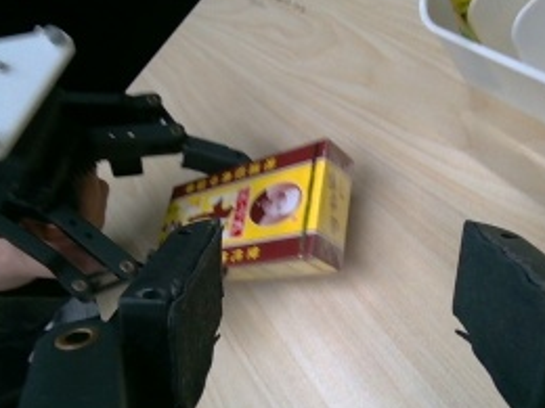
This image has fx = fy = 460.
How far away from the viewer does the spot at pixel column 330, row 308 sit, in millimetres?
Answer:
218
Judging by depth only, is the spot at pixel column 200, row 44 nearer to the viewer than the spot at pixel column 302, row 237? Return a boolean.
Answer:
false
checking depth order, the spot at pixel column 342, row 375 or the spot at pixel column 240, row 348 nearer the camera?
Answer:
spot at pixel column 342, row 375
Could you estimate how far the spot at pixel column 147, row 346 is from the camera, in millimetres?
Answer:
68
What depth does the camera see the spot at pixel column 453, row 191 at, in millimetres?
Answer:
205
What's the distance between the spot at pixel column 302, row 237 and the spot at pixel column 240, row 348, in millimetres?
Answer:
83
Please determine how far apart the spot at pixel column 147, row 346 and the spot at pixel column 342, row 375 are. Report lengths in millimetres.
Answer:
151
